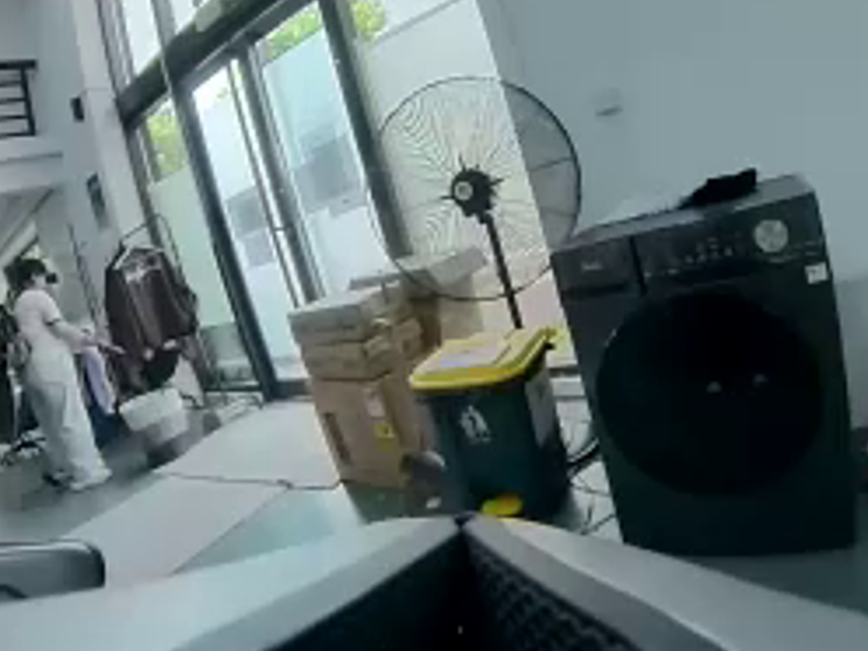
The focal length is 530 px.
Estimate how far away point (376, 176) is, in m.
2.868
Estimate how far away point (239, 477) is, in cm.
254.2
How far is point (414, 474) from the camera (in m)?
1.939
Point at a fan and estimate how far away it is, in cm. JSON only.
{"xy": [481, 162], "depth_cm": 192.5}
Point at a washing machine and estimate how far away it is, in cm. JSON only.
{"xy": [705, 323], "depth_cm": 108.5}
